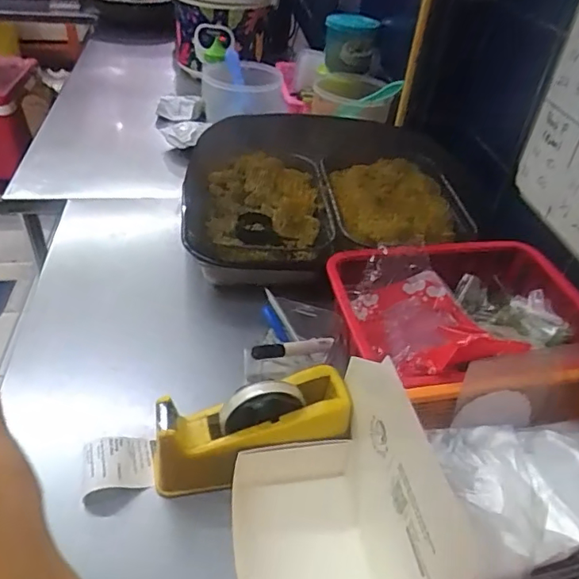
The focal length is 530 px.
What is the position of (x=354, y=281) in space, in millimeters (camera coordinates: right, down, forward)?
(83, -10, 674)

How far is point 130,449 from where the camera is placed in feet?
1.811

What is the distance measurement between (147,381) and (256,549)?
0.695 meters

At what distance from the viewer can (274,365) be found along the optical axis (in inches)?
24.83

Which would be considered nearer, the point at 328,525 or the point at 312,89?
the point at 328,525

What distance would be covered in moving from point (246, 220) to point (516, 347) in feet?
1.552

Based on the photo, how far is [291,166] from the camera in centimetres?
94.4

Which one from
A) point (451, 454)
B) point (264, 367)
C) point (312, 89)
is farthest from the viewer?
point (312, 89)

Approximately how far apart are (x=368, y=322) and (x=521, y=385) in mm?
187

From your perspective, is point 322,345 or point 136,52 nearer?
point 322,345

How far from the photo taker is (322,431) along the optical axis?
1.687 ft

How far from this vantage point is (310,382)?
0.543 m

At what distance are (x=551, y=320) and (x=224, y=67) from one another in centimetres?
89.6

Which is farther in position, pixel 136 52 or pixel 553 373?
pixel 136 52

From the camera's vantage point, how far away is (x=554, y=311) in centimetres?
69.6

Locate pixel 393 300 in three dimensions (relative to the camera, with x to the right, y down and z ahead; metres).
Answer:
(0.131, 0.014, 0.667)

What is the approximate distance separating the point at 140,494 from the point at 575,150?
66.3 cm

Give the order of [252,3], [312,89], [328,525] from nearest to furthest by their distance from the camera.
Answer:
[328,525] → [312,89] → [252,3]

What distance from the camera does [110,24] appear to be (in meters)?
2.037

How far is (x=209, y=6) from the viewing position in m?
1.397

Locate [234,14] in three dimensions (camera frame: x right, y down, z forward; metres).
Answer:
(-0.141, -0.701, 1.349)

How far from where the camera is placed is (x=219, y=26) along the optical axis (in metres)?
1.372

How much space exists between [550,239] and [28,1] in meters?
2.251
